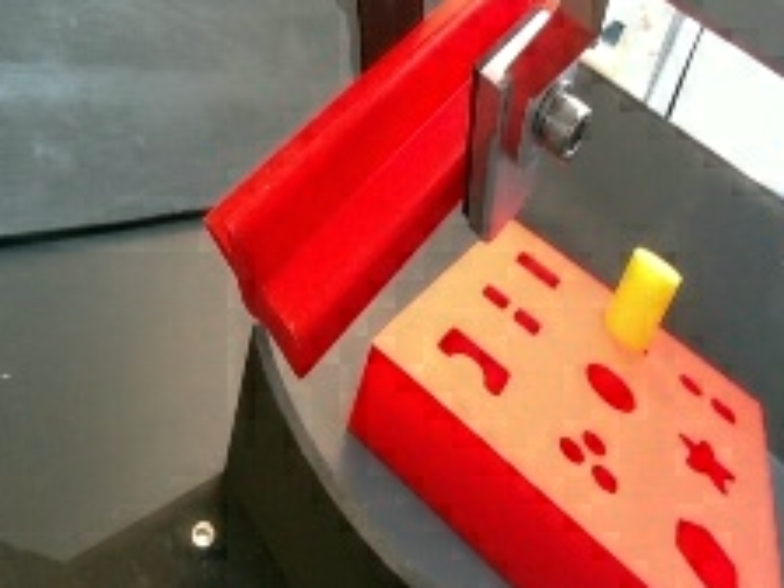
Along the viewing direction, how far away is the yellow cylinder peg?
38.7 cm

